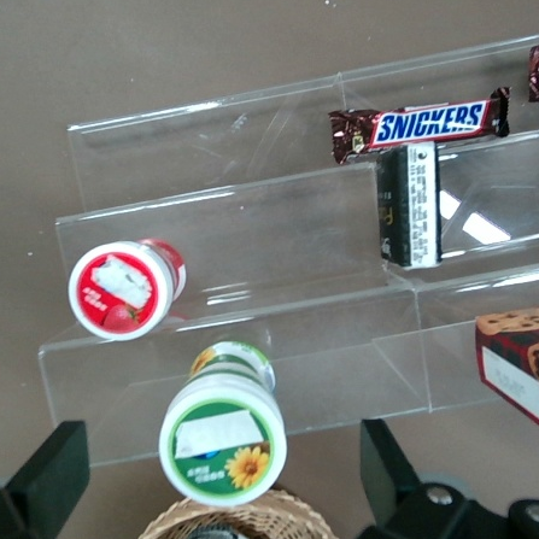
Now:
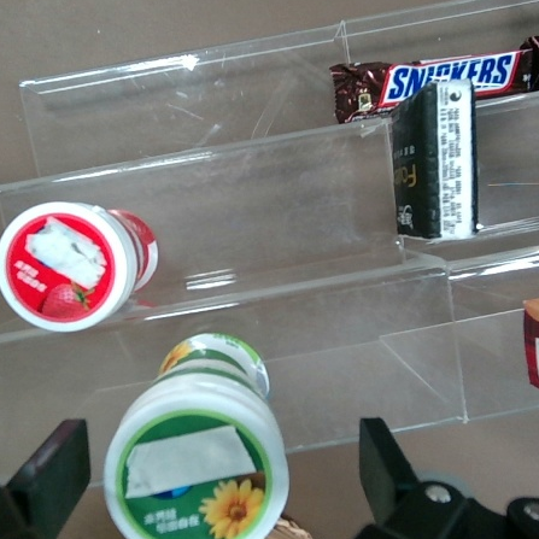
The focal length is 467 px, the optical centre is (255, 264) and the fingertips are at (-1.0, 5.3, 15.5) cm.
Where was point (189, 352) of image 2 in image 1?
[214, 357]
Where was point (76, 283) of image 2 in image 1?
[129, 304]
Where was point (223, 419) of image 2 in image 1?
[241, 405]
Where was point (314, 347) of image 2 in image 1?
[310, 351]
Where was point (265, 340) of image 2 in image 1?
[272, 346]
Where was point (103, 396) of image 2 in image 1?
[146, 387]
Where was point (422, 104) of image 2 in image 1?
[396, 161]
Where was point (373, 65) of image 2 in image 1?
[364, 112]
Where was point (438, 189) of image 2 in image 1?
[409, 228]
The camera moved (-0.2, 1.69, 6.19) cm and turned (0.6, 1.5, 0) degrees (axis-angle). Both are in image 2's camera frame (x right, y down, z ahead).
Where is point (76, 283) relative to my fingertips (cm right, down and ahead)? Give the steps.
Match in image 1: (129, 304)
Lens distortion: small
With the camera's turn undone = (129, 304) rotated by (-0.6, -1.5, 0) degrees = (116, 309)
Disparity in x = 116 - 76 = 40 px
Pixels from centre = 116 - 255 = -139 px
Depth = (focal length * move right - pixels from centre * move ahead) / disparity = (467 * (-0.2) - (-139) * 6.19) / 40 = (-93.4 - (-860.41)) / 40 = 767.01 / 40 = 19.2 cm
Right of the camera = (x - centre x) * depth / focal length = (76 - 255) * 19.2 / 467 = -7.4 cm
Down from the camera = (y - centre y) * depth / focal length = (283 - 264) * 19.2 / 467 = 0.8 cm
Offset = (right, down, depth) - fingertips = (-7.4, 0.8, 19.2) - (-1.0, 5.3, 15.5) = (-6.4, -4.5, 3.7) cm
Would closing now pinch that exact spot? no
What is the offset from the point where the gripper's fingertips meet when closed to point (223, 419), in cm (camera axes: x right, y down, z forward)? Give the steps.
Match in image 1: (241, 405)
Lens distortion: small
With the camera's turn undone = (241, 405) rotated by (-0.6, -1.5, 0) degrees = (229, 411)
Disparity in y = 411 - 419 = -8 px, too small to triangulate
Depth by eye ~ 13.4 cm
Right of the camera = (x - centre x) * depth / focal length = (223 - 255) * 13.4 / 467 = -0.9 cm
Down from the camera = (y - centre y) * depth / focal length = (419 - 264) * 13.4 / 467 = 4.4 cm
Offset = (right, down, depth) - fingertips = (-0.9, 4.4, 13.4) - (-1.0, 5.3, 15.5) = (0.1, -0.9, -2.1) cm
Would closing now pinch that exact spot? maybe
